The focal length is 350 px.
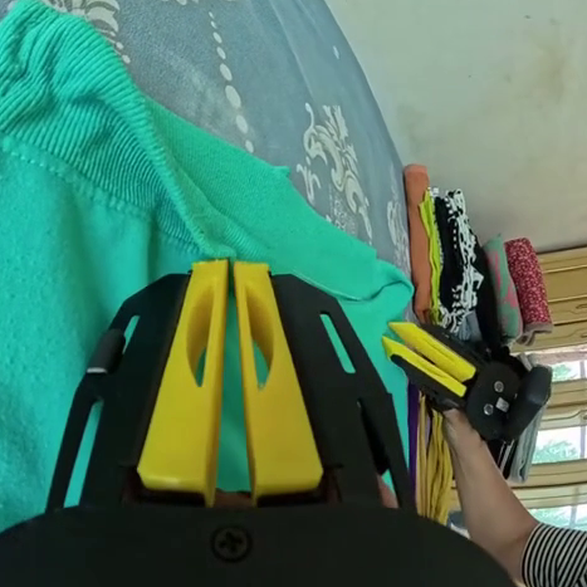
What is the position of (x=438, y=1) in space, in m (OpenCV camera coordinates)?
(0.430, -0.762, 0.718)

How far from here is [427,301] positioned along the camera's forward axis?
3.634 ft

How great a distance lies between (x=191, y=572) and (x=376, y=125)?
112.2cm

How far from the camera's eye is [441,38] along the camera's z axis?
0.830m

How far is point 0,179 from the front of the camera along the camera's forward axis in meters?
0.109

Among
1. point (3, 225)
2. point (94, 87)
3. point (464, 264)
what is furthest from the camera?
point (464, 264)

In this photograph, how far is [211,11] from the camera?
0.310 meters

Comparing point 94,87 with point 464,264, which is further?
point 464,264

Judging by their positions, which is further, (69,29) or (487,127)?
(487,127)

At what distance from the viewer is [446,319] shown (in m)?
1.142

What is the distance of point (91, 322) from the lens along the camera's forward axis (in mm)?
148

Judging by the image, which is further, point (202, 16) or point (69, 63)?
point (202, 16)

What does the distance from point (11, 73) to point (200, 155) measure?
0.508 feet

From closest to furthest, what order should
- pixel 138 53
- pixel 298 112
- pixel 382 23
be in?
pixel 138 53 → pixel 298 112 → pixel 382 23

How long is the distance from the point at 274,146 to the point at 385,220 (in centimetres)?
56.5

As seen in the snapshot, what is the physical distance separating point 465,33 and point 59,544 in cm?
123.1

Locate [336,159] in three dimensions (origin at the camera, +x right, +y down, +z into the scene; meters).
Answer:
(0.081, -0.235, 0.597)

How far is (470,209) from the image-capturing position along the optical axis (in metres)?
1.690

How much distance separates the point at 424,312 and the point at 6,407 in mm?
1155

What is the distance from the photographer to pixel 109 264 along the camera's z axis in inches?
6.56

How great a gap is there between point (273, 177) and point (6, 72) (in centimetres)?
25.3

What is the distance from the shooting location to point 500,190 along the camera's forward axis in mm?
1536

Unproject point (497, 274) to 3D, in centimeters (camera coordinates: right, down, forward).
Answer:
(100.1, -8.1, 159.2)
